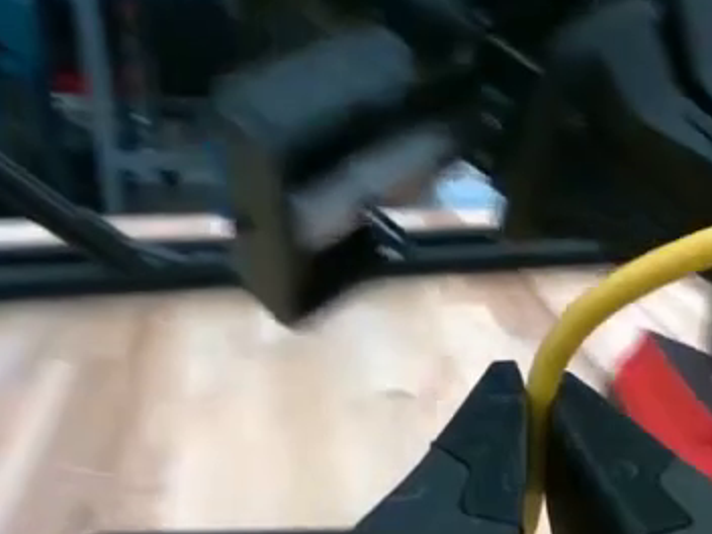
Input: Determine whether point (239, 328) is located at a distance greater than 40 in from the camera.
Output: No
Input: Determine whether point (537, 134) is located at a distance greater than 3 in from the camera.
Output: Yes
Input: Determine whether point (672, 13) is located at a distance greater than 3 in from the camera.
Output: Yes
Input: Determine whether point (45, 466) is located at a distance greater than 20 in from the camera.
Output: No
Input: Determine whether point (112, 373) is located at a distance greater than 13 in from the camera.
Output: Yes
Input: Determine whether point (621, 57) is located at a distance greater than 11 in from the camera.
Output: No
